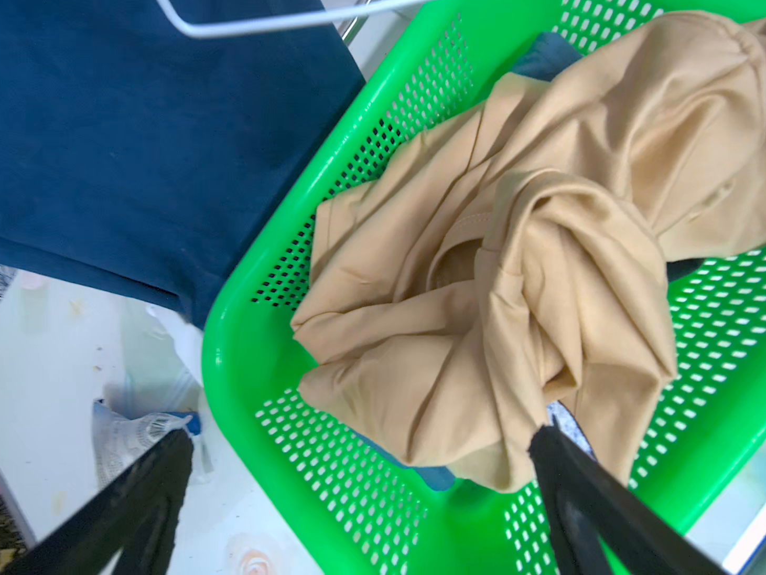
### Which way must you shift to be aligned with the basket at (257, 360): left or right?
Left

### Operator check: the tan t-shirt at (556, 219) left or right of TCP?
Right

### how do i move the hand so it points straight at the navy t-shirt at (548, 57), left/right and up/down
Right: 13.2 centimetres, then up: 8.9 centimetres

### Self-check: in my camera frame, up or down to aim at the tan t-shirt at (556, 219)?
Up

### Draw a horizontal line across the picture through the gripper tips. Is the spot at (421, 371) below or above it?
Above

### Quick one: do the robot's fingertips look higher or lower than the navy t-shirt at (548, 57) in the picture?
Lower

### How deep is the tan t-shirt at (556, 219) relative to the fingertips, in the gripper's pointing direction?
7.1 centimetres

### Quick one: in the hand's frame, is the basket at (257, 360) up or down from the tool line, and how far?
Down: 9.9 centimetres

